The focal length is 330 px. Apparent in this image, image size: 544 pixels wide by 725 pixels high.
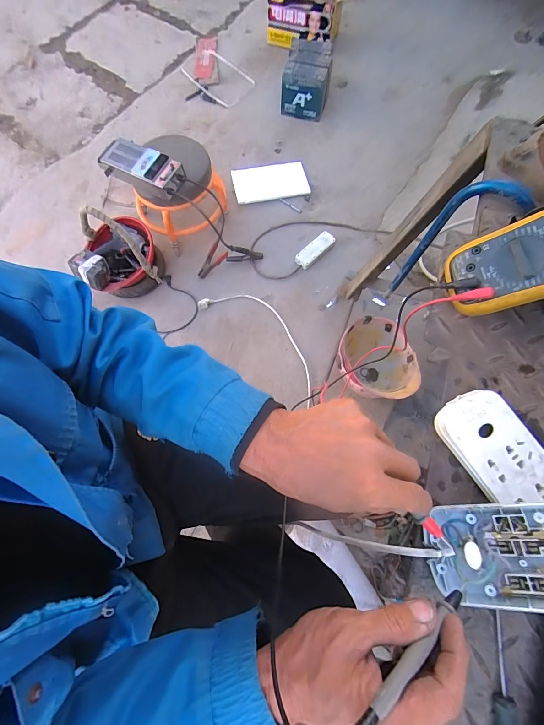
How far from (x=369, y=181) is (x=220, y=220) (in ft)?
2.270

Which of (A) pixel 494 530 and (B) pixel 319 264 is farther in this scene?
(B) pixel 319 264

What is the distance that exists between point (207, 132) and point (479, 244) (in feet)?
5.264

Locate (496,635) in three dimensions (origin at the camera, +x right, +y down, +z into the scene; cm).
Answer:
(19.8, 24.1, 29.0)

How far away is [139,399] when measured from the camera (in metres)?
0.299

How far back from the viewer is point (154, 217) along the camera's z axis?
1.338 meters

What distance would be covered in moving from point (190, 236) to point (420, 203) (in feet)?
2.758

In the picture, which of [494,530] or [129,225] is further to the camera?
[129,225]

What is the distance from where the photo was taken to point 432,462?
342 millimetres

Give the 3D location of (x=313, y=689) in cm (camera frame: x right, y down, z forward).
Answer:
(2.8, 22.2, 22.4)

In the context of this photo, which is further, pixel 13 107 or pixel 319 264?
pixel 13 107

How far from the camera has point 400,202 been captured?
1.431m

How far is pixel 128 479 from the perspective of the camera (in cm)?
33.5

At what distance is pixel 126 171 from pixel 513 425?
122.7cm

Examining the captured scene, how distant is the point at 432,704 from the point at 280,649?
105mm

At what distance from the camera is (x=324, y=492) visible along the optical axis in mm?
245

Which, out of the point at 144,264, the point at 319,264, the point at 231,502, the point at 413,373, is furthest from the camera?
the point at 319,264

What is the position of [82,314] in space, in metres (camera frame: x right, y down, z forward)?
(-0.182, -0.046, 0.316)

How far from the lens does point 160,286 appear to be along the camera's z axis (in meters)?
1.235

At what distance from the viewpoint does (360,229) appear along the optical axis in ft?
4.554

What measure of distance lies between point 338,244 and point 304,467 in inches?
48.75

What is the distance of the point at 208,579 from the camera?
1.519 feet

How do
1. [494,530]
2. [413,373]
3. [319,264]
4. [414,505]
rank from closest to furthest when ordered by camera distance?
[414,505], [494,530], [413,373], [319,264]
